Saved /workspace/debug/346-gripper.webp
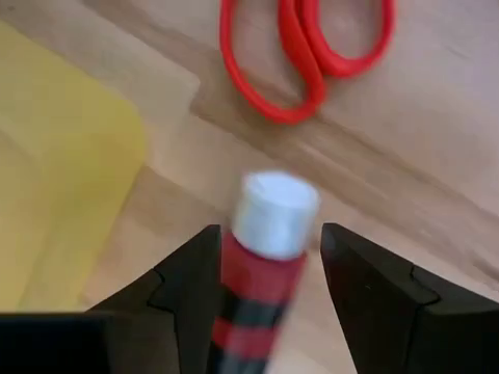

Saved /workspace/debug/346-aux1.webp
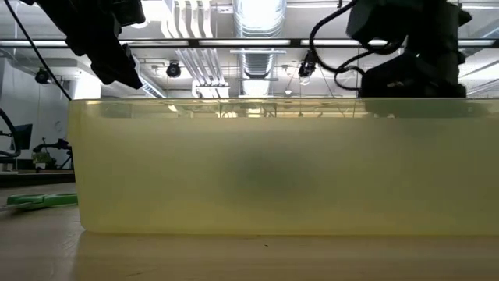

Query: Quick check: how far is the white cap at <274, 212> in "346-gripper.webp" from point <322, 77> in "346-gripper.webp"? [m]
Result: 0.052 m
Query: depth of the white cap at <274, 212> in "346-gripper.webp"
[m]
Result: 0.126 m
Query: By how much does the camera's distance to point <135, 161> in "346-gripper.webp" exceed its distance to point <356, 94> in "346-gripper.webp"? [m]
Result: 0.024 m
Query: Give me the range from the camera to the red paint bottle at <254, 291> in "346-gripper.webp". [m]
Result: 0.132 m
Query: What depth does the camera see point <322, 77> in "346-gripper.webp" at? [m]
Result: 0.121 m
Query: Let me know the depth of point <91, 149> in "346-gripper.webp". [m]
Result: 0.148 m
